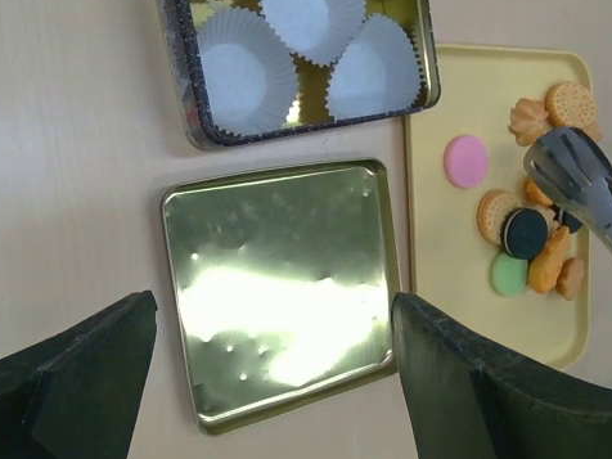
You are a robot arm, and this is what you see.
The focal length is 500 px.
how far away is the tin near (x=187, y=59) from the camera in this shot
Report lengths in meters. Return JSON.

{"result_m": 0.284}

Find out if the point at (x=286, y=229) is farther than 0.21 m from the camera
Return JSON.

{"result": true}

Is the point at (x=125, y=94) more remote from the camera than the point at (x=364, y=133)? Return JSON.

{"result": false}

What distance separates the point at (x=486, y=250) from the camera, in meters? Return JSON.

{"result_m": 0.455}

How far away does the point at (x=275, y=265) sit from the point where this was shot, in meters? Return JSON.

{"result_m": 0.363}

